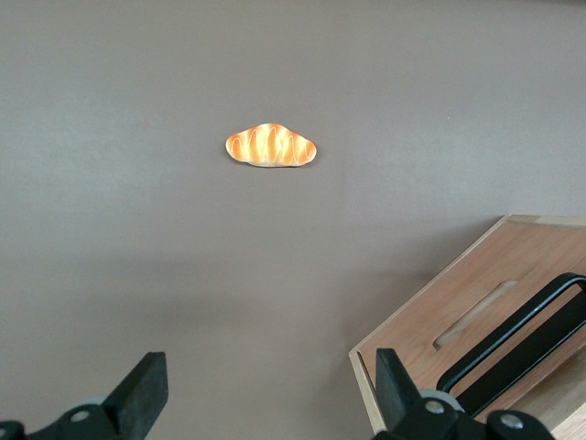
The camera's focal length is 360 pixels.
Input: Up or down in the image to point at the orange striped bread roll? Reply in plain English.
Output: In the camera picture, the jaws need to travel toward the orange striped bread roll by going up.
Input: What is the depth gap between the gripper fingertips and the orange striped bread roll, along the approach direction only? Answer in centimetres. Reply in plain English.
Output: The forward offset of the orange striped bread roll from the gripper's fingertips along the approach axis is 40.1 centimetres.
